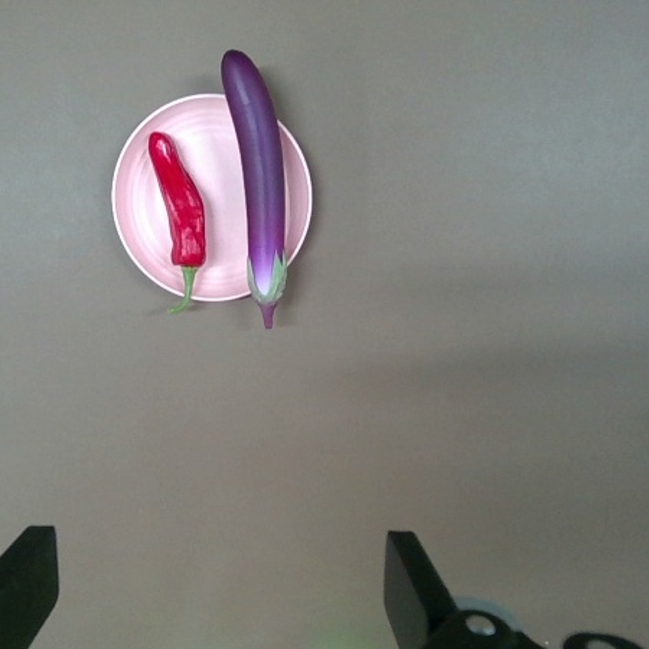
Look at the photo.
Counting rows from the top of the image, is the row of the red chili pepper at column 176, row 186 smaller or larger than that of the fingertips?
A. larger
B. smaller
B. smaller
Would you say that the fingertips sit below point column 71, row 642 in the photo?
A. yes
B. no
B. no
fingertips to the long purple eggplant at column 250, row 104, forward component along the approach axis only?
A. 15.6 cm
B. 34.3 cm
B. 34.3 cm
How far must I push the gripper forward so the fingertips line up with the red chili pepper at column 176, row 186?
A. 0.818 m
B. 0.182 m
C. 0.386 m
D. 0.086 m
C. 0.386 m
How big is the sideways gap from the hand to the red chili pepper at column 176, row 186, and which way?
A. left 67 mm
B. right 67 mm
A. left 67 mm
